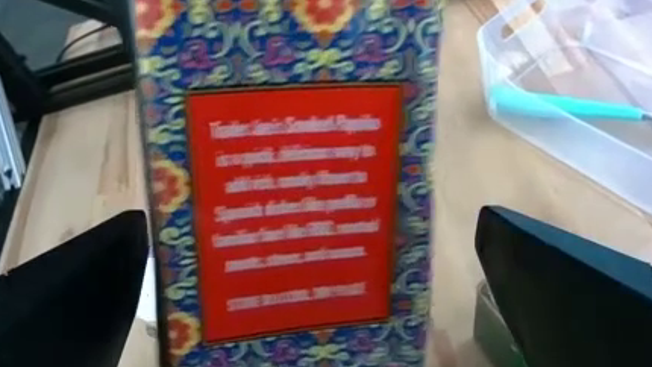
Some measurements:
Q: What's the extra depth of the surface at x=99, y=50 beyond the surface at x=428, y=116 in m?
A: 0.519 m.
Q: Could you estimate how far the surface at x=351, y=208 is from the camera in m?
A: The surface at x=351, y=208 sits about 0.073 m away.
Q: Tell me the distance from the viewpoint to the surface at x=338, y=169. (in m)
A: I'd estimate 0.070 m.
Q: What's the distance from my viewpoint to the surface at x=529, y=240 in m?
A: Maybe 0.102 m.
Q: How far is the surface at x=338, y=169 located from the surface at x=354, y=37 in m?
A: That's roughly 0.018 m.
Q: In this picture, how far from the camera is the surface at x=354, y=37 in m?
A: It's 0.064 m away.
